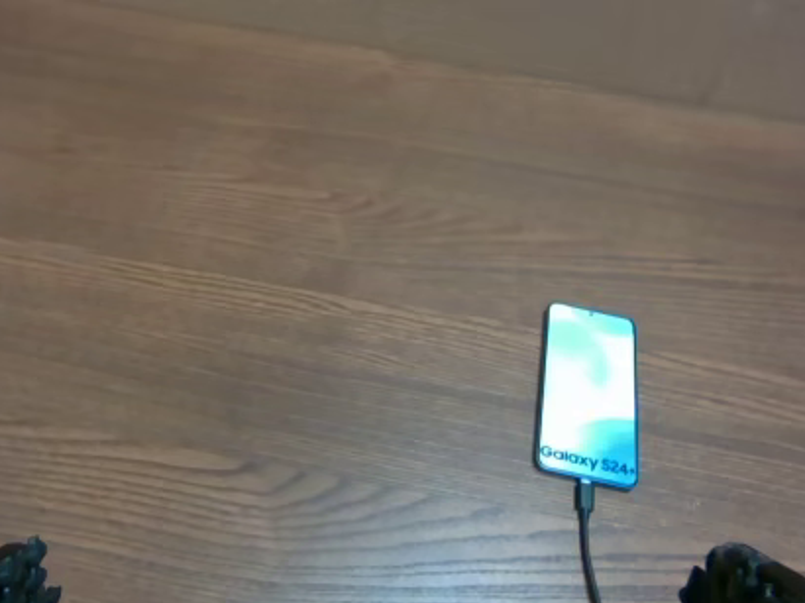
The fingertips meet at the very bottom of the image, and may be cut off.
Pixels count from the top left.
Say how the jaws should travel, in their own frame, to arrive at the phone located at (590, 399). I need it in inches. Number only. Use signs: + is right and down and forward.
[7.2, 7.0, 14.2]

